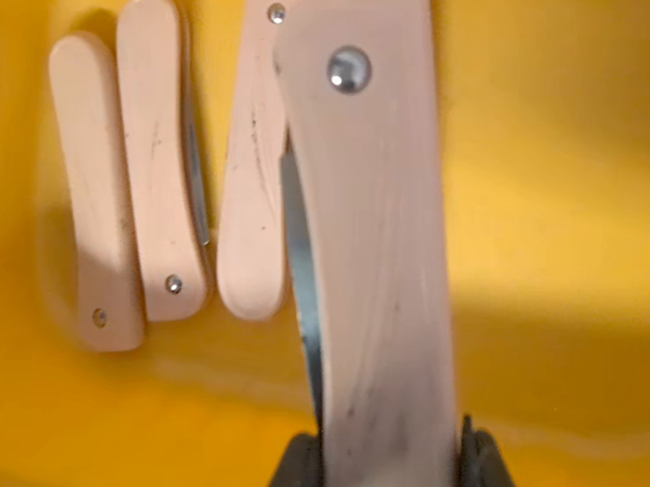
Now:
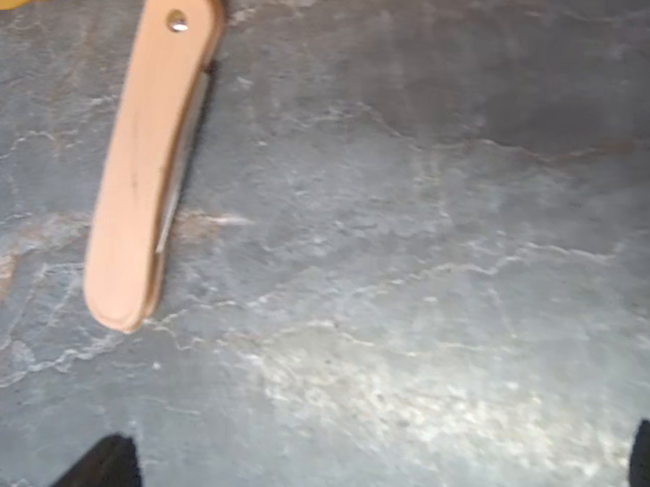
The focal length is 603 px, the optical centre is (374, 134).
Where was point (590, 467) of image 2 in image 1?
out of view
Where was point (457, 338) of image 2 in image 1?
out of view
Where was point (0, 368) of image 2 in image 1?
out of view
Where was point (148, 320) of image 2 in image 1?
out of view
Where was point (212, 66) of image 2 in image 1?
out of view
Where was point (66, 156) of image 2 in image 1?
out of view
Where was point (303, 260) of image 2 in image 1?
out of view
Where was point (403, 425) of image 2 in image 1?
out of view
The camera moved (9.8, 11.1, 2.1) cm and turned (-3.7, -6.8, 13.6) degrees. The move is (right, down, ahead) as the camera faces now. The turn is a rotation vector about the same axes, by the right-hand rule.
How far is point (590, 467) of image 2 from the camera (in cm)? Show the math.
Match in image 1: out of view, so can't triangulate
Depth by eye ≈ 14.6 cm
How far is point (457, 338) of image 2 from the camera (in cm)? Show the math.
Match in image 1: out of view, so can't triangulate
Depth by eye ≈ 15.4 cm
